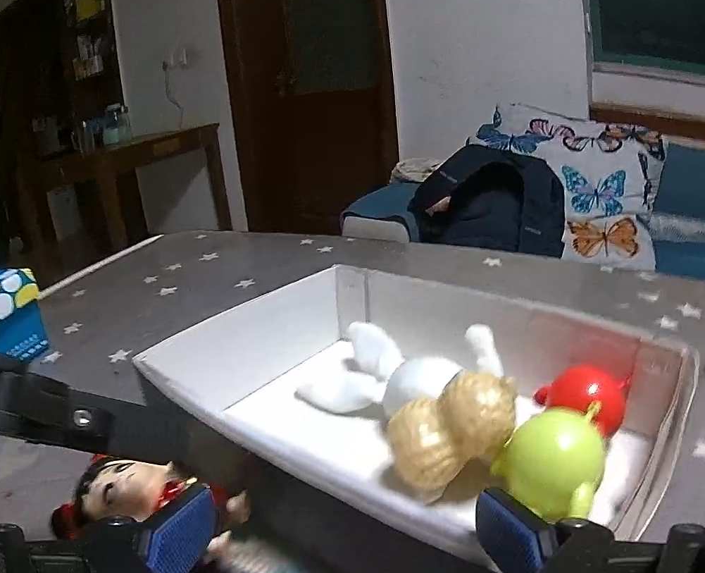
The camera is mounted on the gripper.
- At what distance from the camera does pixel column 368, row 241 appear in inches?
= 27.9
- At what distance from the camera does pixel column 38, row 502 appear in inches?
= 11.0
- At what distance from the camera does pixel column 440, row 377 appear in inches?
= 11.3
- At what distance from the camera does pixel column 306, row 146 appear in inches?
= 97.0
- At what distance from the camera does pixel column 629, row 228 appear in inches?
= 54.0
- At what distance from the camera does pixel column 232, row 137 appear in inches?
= 96.9
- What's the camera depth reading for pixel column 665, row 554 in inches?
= 2.8
